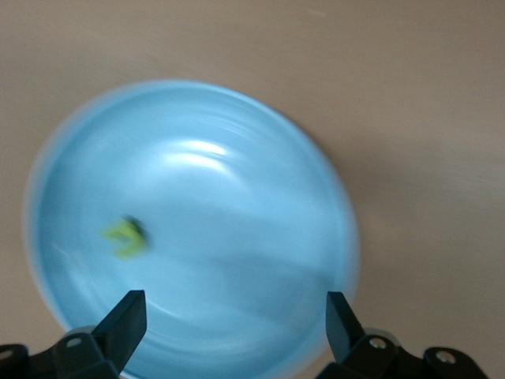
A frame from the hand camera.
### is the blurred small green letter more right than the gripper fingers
No.

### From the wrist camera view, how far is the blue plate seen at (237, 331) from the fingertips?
I'd put it at 57 mm.

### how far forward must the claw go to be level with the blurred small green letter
Approximately 41 mm.

